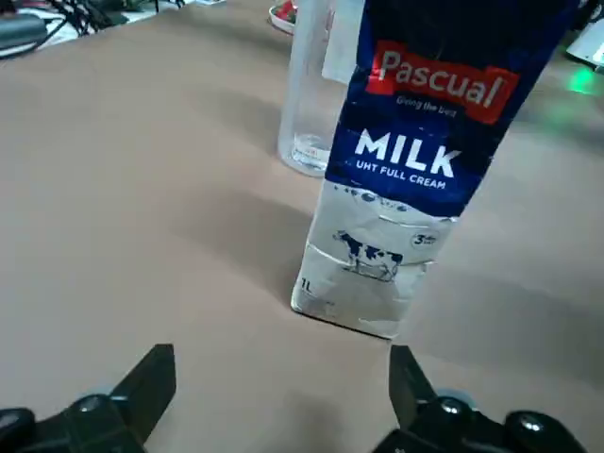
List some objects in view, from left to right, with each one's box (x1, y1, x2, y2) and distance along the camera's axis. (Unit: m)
clear plastic bottle: [277, 0, 347, 176]; 0.333 m
blue milk carton: [292, 0, 579, 338]; 0.143 m

